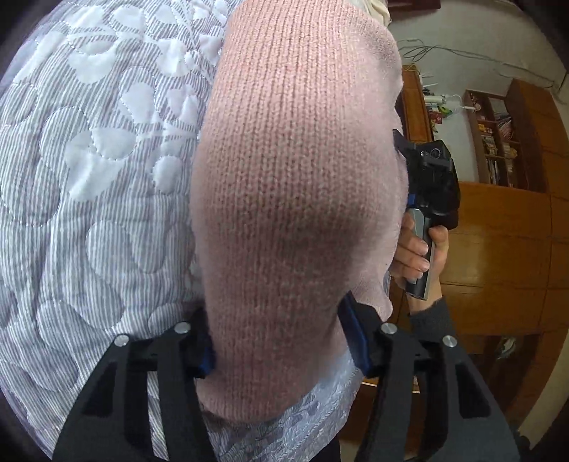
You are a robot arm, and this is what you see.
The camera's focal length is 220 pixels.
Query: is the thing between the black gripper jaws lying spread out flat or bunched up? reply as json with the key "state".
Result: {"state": "bunched up"}
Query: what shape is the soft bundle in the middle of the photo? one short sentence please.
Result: it's a long, rounded, puffy roll shape.
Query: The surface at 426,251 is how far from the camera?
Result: Roughly 23.3 cm.
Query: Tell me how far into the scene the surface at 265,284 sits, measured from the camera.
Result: The depth is 7.6 cm.
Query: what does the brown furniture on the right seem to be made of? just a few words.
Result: polished brown wood
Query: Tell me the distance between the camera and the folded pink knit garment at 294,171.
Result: I'd estimate 6.9 cm.
